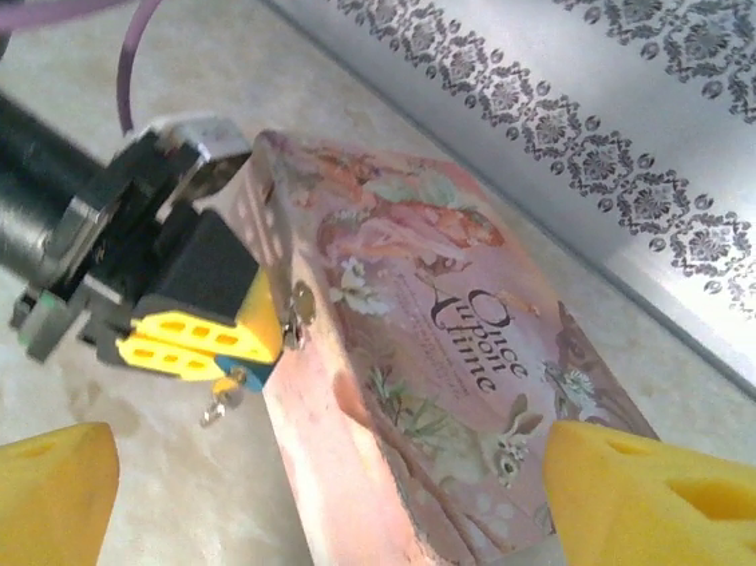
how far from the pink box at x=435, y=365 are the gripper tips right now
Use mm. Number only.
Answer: 167
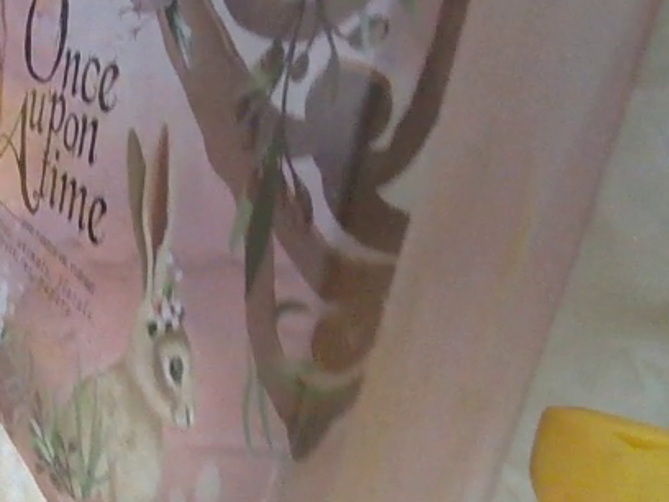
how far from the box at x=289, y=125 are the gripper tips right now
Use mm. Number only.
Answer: 46
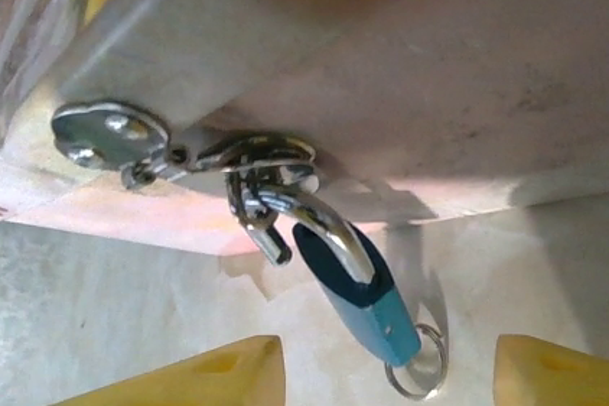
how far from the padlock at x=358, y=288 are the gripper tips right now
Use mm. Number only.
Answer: 13
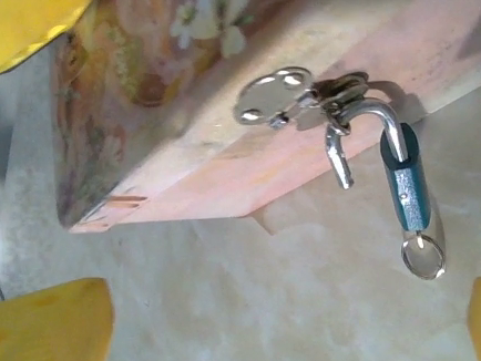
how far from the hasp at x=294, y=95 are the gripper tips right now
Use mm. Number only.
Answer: 45
